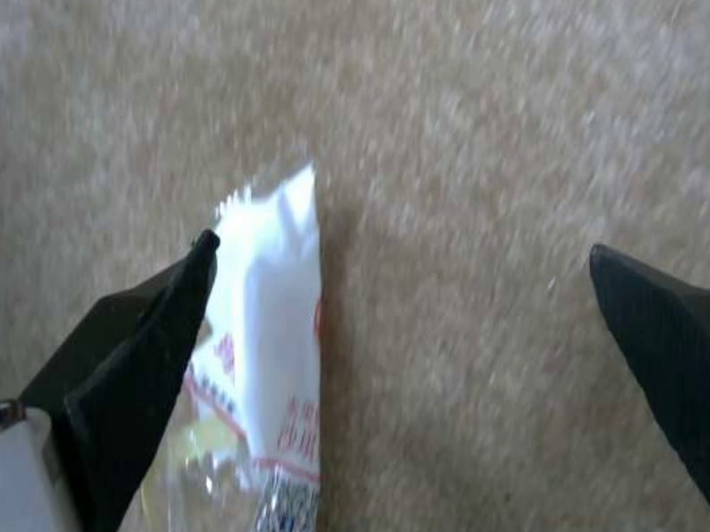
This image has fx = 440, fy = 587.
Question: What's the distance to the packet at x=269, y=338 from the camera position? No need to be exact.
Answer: 0.14 m

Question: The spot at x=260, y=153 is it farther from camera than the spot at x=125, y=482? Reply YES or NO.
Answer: YES

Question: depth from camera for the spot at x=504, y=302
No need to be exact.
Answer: 0.14 m

